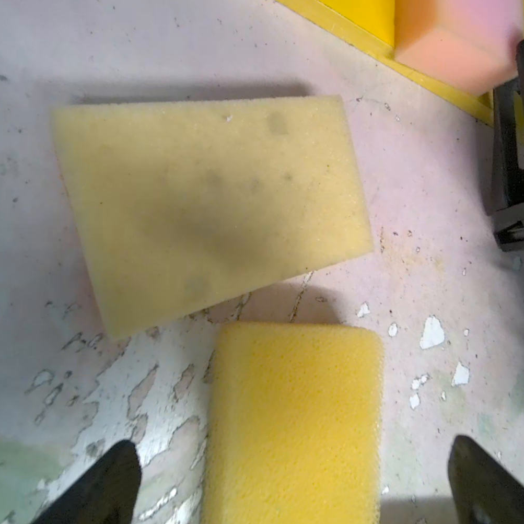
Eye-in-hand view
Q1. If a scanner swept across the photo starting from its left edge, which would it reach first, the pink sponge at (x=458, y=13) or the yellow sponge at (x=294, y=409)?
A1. The yellow sponge.

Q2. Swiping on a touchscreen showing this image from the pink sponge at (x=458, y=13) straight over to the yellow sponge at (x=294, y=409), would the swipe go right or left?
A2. Left.

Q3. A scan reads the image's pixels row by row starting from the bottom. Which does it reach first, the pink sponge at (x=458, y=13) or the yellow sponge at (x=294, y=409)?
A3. The yellow sponge.

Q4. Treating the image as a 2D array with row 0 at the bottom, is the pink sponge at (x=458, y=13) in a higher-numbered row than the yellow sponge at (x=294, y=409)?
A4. Yes.

